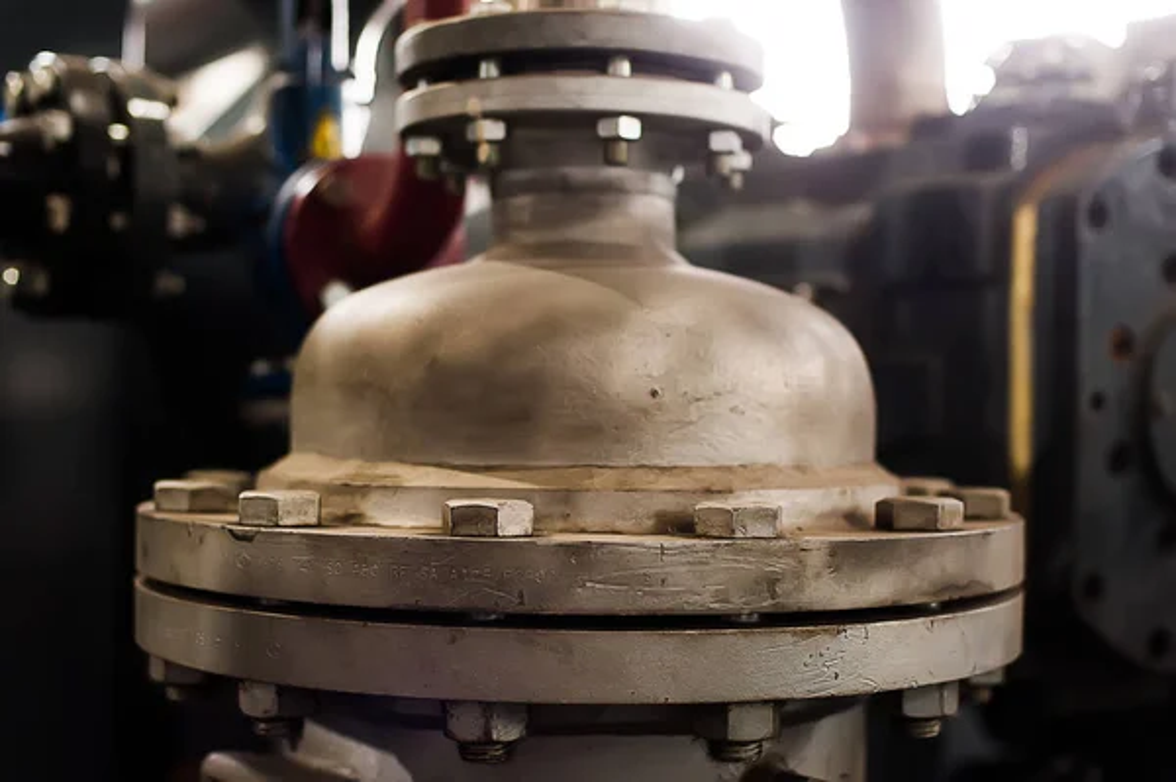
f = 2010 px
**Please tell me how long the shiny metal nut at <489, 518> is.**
3.2 centimetres

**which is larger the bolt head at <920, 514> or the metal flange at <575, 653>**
the metal flange

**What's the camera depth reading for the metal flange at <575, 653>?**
71.8 centimetres

